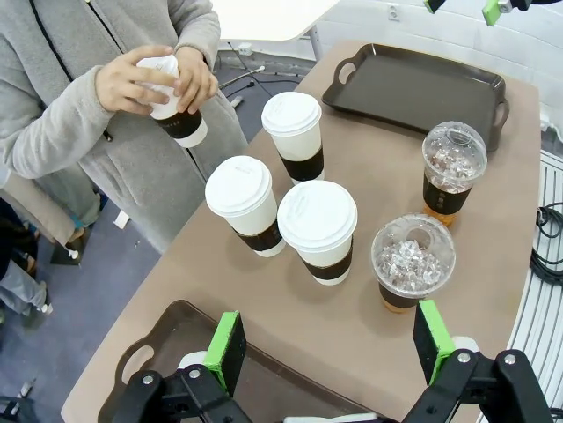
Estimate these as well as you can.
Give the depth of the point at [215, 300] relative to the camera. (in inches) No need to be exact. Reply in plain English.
I'd say 20 in.

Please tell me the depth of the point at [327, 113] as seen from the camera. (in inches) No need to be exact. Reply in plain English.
Roughly 27 in from the viewpoint.

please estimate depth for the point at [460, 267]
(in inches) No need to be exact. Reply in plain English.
It's about 17 in away.

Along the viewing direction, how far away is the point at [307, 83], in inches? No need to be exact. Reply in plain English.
It's 30 in away.

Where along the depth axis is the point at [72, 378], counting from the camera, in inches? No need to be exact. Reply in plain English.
Close to 54 in.

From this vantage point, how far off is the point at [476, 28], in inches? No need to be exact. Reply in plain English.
The point at [476, 28] sits about 54 in away.

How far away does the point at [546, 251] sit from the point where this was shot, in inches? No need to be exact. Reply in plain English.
It's roughly 20 in from the lens.

